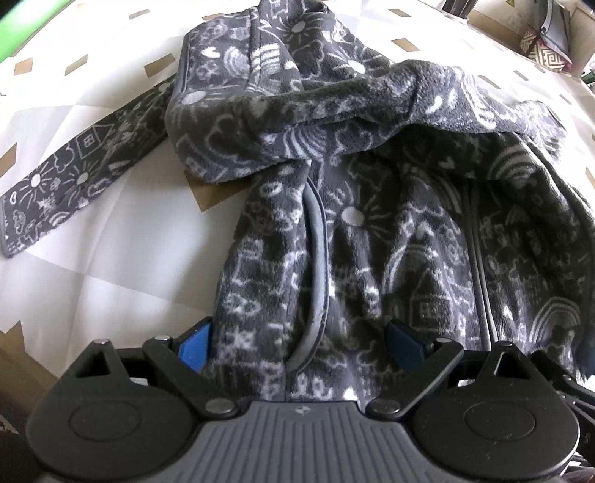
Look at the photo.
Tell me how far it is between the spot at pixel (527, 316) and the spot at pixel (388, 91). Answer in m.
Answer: 0.178
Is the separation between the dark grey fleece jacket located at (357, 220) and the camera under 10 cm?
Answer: No
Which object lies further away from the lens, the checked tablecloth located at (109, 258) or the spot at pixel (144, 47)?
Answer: spot at pixel (144, 47)
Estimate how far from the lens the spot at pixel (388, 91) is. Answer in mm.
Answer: 113
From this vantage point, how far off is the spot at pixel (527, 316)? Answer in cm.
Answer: 15.0
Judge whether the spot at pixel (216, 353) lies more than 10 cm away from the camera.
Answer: Yes
